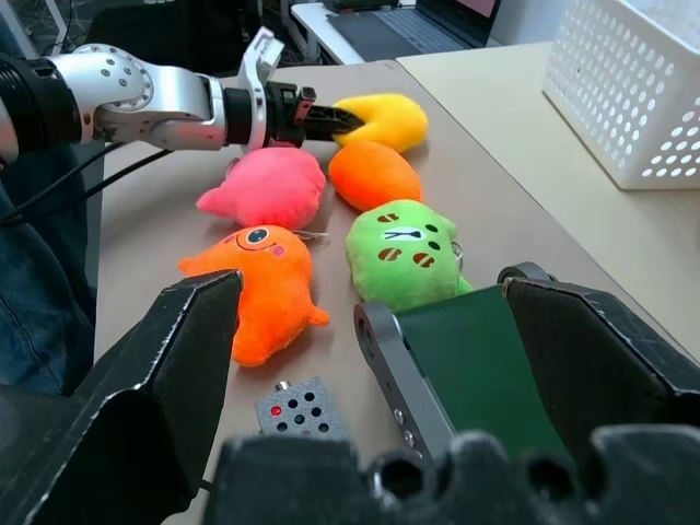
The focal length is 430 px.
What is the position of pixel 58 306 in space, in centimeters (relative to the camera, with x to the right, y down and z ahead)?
(-48.4, 8.0, 72.9)

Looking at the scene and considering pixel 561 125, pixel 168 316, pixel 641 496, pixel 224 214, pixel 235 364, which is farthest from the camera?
pixel 561 125

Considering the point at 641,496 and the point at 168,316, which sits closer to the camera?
the point at 641,496

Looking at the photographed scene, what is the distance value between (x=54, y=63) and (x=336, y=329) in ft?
0.85

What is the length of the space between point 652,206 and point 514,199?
0.435 ft

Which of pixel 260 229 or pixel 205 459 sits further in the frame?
pixel 260 229

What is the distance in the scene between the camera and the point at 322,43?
3.130 feet

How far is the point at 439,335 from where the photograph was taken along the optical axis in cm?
22.9

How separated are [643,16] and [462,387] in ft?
1.20

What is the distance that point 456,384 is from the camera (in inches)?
8.25

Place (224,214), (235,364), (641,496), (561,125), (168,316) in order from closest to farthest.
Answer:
(641,496) < (168,316) < (235,364) < (224,214) < (561,125)

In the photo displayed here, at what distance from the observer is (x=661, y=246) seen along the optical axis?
369 millimetres

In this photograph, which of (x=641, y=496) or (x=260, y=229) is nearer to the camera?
(x=641, y=496)

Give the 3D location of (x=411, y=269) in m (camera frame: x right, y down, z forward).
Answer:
(0.043, 0.006, 0.279)

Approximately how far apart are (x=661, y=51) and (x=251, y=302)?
14.85 inches

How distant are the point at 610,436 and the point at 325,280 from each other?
27.8cm

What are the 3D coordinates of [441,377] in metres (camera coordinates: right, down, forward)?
(0.047, 0.058, 0.212)

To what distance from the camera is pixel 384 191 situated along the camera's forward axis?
1.171 feet

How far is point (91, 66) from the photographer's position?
0.30 meters

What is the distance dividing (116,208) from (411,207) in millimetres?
255

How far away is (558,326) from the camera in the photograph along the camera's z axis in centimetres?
8.1

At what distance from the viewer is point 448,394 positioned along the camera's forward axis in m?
0.21

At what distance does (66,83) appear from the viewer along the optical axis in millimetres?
286
